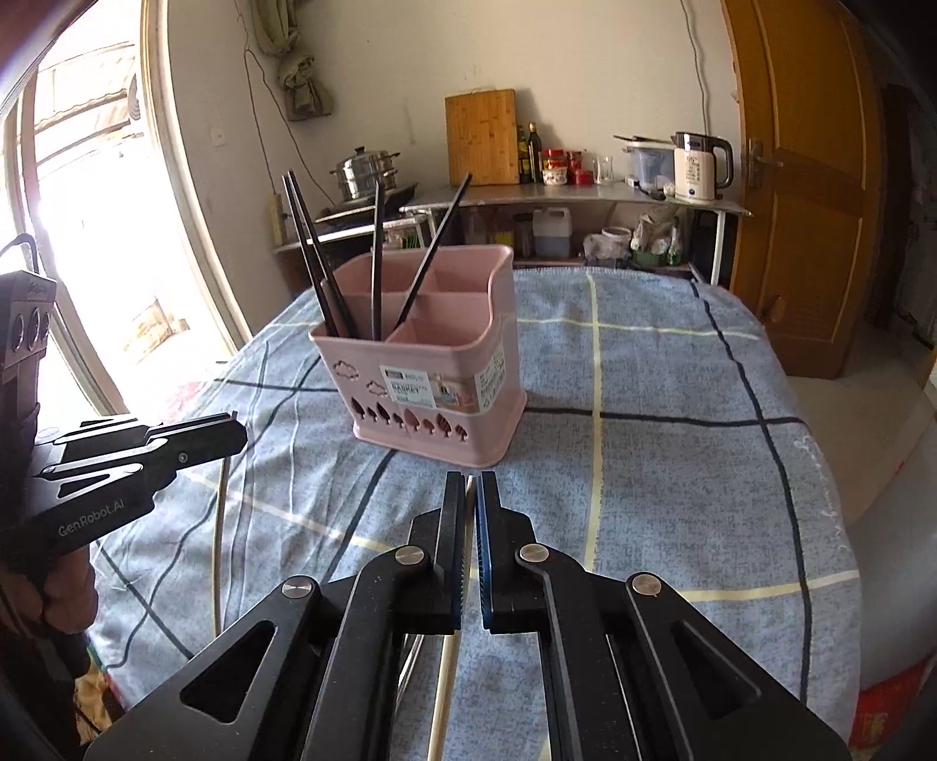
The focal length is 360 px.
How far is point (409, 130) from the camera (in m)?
1.302
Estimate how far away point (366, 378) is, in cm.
26.5
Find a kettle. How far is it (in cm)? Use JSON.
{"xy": [694, 157], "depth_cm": 74.7}
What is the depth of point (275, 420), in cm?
35.7
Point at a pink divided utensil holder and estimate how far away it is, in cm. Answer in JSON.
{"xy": [437, 389], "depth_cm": 24.0}
